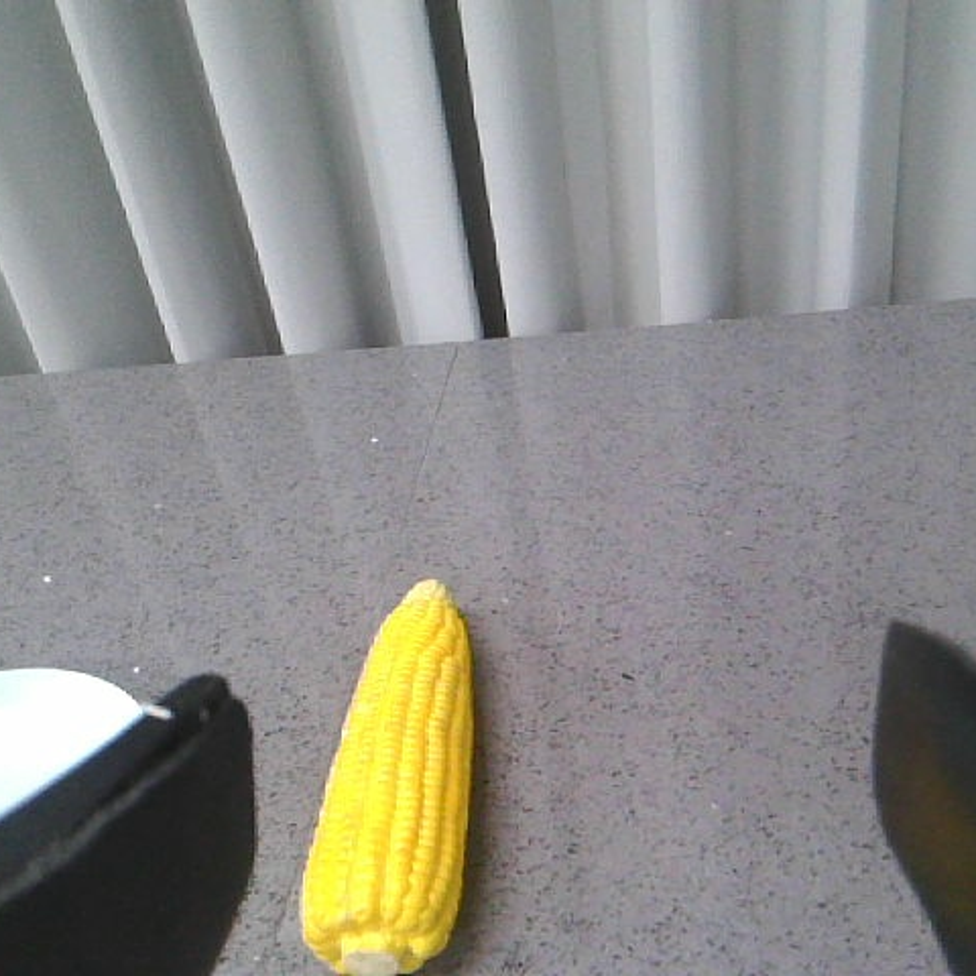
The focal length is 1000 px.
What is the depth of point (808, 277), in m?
0.731
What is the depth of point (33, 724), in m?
0.443
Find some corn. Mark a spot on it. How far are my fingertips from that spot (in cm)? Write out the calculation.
Where the fingertips would meet: pixel (576, 739), depth ≈ 11.7 cm
Corn: pixel (383, 873), depth ≈ 31.6 cm
Forward = object depth - fingertip depth = 31.6 - 11.7 = 19.9 cm
Right of the fingertips ≈ -5.6 cm
Down from the fingertips ≈ 9.6 cm
Straight-line distance = √(forward² + right² + down²) = √(19.9² + (-5.6)² + 9.6²) = 22.8 cm
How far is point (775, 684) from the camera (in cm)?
42.4
